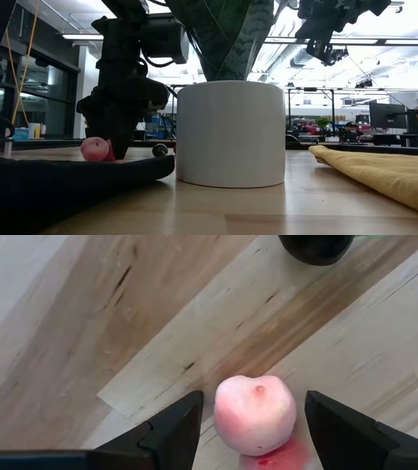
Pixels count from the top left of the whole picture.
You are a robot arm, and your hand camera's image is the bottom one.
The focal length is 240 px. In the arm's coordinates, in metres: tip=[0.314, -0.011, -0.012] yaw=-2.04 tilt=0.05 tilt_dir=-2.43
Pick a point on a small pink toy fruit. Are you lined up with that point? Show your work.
Small pink toy fruit: at (255, 413)
Spot straight below the gripper: (258, 402)
Offset right in the image ≈ -0.004 m
Offset up in the image ≈ 0.010 m (measured in the arm's xy plane; from this camera angle, the point appears below the landing spot)
Image right, in the arm's axes = (cos(yaw), sin(yaw)) = (cos(-2.04), sin(-2.04)) = (-0.452, -0.892)
Image up, in the arm's axes = (-sin(yaw), cos(yaw)) = (0.892, -0.452)
Move = offset right × image right + offset up × image up = -0.004 × (-0.452, -0.892) + 0.010 × (0.892, -0.452) = (0.011, -0.001) m
Goal = tip + move = (0.314, -0.011) + (0.011, -0.001) = (0.325, -0.012) m
Length of the move = √(0.011² + (-0.001)²) = 0.011 m
Lined up (within 0.02 m)? 0.011 < 0.02, so yes
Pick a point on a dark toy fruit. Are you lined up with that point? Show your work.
Dark toy fruit: at (316, 241)
Spot straight below the gripper: (258, 402)
Offset right in the image ≈ 0.013 m
Offset up in the image ≈ 0.065 m
Image right, in the arm's axes = (cos(yaw), sin(yaw)) = (cos(-2.04), sin(-2.04)) = (-0.452, -0.892)
Image up, in the arm's axes = (-sin(yaw), cos(yaw)) = (0.892, -0.452)
Move = offset right × image right + offset up × image up = 0.013 × (-0.452, -0.892) + 0.065 × (0.892, -0.452) = (0.052, -0.041) m
Goal = tip + move = (0.314, -0.011) + (0.052, -0.041) = (0.366, -0.052) m
Length of the move = √(0.052² + (-0.041)²) = 0.066 m
Lined up (within 0.02 m)? 0.066 ≥ 0.02, so no
